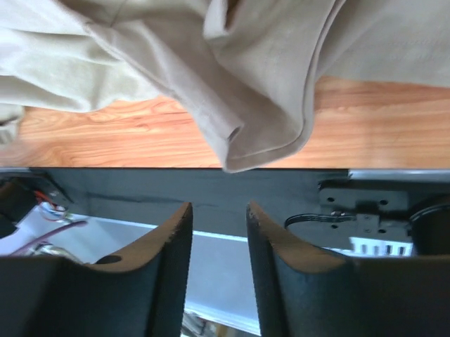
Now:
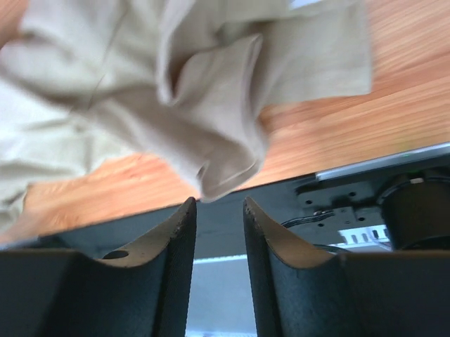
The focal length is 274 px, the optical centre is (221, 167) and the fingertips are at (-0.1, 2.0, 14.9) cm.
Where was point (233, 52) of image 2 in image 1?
out of view
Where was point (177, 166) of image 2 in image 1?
[204, 120]
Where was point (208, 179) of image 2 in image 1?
[234, 146]
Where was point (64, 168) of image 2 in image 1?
[67, 98]
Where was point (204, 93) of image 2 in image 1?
[261, 37]
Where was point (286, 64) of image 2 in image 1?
[370, 26]
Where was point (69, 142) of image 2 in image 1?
[79, 66]
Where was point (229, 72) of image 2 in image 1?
[302, 15]
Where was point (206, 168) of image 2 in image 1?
[239, 131]
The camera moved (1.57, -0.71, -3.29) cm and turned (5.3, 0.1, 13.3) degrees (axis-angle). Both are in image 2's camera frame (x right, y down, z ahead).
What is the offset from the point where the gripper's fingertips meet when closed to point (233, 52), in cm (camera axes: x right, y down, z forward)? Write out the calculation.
Match in image 1: out of view, so can't triangulate
Depth ≈ 15.5 cm
Right of the camera = (x − centre x) × depth ÷ focal length = (233 − 221) × 15.5 ÷ 274 = 0.7 cm
Down from the camera = (y − centre y) × depth ÷ focal length = (52 − 167) × 15.5 ÷ 274 = -6.5 cm
From the fingertips = (right, down, depth) − fingertips = (0.7, -6.5, 15.5) − (-0.1, 2.0, 14.9) = (0.8, -8.5, 0.6) cm
Between the fingers? no
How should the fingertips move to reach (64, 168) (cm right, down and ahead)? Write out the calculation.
Match in image 1: (67, 98)
Lens distortion: small
With the camera's turn undone = (67, 98) rotated by (-5.3, -0.1, -13.3) degrees = (60, 161)
Disparity in y = 161 − 168 = -7 px, too small to triangulate
Depth ≈ 26.3 cm
Right of the camera ≈ -15.3 cm
Down from the camera ≈ 0.1 cm
From the fingertips = (right, down, depth) − fingertips = (-15.3, 0.1, 26.3) − (-0.1, 2.0, 14.9) = (-15.2, -1.9, 11.4) cm
Between the fingers? no
